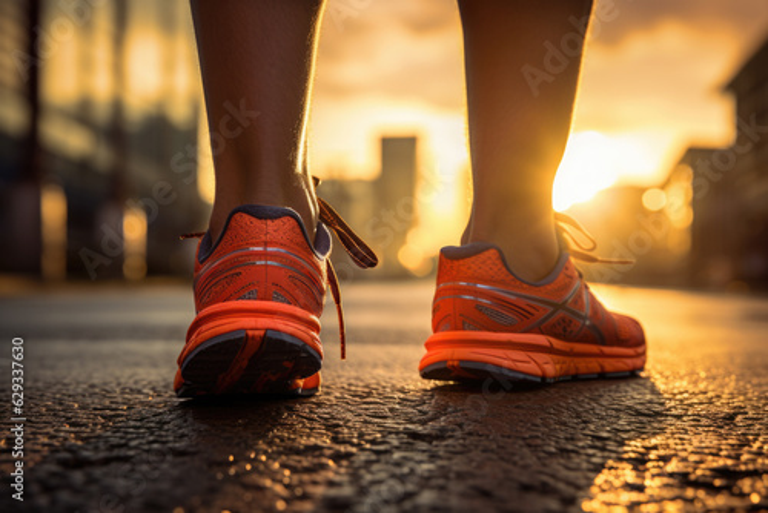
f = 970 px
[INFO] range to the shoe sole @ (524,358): 67 cm.
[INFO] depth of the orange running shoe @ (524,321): 68 cm.
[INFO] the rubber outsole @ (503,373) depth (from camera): 65 cm.
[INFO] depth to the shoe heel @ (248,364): 58 cm.
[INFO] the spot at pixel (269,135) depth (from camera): 63 cm.
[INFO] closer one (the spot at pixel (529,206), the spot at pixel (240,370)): The spot at pixel (240,370).
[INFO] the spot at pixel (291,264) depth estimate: 61 cm.
